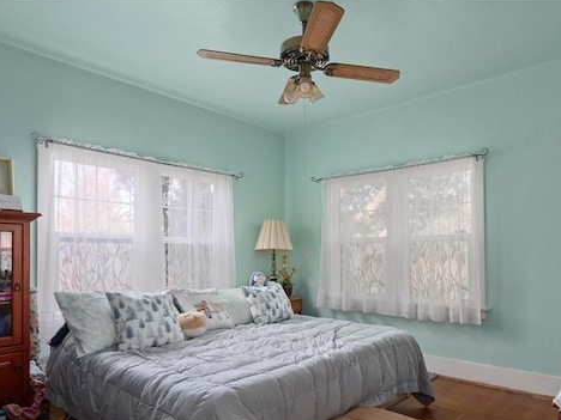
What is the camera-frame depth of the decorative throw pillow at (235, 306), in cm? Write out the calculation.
Edges: (229, 288), (244, 324)
Physical size across the view ≈ 32.5 cm
Apparent size = √((244 - 229)² + (324 - 288)²) = 39 px
Focal length ≈ 390 px
Distance = focal length · physical size / apparent size = 390 · 32.5 / 39 = 325.0 cm
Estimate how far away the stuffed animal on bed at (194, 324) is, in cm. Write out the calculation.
Edges: (177, 319), (207, 319)
Physical size across the view ≈ 21.3 cm
Apparent size = 207 - 177 = 30 px
Distance = focal length · physical size / apparent size = 390 · 21.3 / 30 = 276.9 cm
